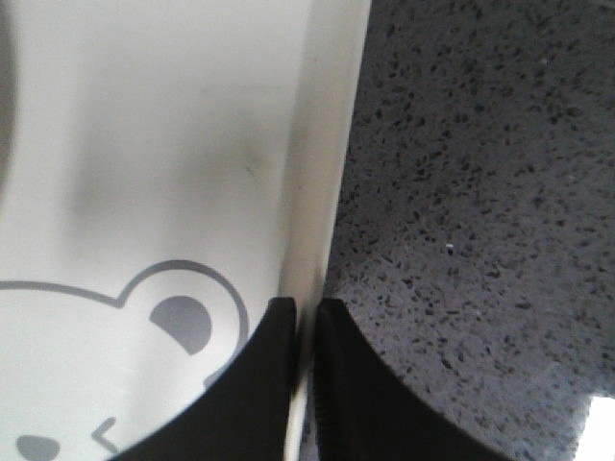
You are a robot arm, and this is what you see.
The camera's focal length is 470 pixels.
Query: Please tell me the depth of the surface at column 128, row 405 as seen from the camera. I need it in mm.
Result: 156
Query: I'd like to know the distance between the surface at column 198, row 137 and the surface at column 222, row 338. I need it in mm.
Result: 64
Query: how far is the surface at column 350, row 170 from the surface at column 470, row 169 in real life
I need it in mm.
Result: 36
Query: Find the depth of the surface at column 198, row 137. I need it in mm.
Result: 143
